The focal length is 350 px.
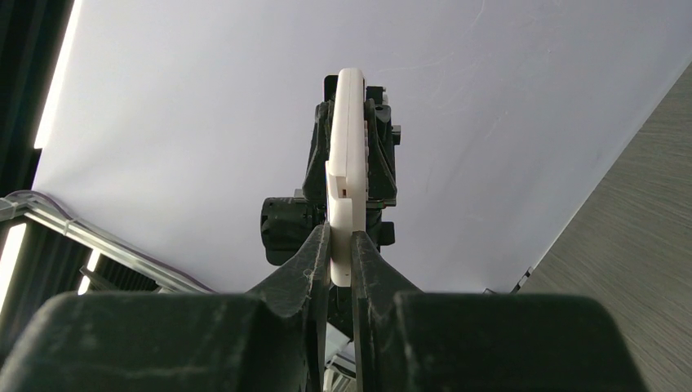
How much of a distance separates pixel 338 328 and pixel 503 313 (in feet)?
1.155

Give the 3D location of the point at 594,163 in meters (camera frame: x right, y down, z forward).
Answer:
(0.441, -0.060, 0.625)

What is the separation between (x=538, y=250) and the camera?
67.4cm

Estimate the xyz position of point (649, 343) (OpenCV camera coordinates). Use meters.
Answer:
(0.320, 0.155, 0.372)

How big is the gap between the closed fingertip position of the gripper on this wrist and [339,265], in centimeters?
1.2

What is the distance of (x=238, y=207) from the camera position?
706 mm

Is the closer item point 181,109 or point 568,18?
point 568,18

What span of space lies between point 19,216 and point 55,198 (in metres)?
0.081

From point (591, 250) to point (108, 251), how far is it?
2.886 feet

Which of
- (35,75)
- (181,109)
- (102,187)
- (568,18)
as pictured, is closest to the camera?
(568,18)

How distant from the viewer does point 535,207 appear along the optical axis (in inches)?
25.82

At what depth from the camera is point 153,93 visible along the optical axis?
25.90 inches

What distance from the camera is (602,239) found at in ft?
1.632

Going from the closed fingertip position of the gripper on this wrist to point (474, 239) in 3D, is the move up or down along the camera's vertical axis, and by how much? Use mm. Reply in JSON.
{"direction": "down", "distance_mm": 65}

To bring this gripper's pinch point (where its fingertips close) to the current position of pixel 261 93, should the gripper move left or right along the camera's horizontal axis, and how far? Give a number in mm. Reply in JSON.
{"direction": "left", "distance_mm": 155}

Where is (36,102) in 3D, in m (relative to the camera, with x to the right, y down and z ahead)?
(-1.544, -0.469, 1.730)

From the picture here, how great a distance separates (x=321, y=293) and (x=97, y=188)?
0.802 metres

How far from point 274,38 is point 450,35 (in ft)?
0.987

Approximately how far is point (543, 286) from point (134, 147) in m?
0.785

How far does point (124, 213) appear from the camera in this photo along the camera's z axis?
28.75 inches

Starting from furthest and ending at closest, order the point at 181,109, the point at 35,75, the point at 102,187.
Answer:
the point at 35,75 > the point at 102,187 > the point at 181,109

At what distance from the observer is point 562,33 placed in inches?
22.61

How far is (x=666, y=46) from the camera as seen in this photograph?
1.851 feet

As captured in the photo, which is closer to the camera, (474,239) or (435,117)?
(435,117)

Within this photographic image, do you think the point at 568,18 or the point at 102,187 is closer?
the point at 568,18

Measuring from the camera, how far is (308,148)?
66.1 cm

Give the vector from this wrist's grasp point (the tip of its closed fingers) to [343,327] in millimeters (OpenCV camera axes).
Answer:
(-1, 116, 210)
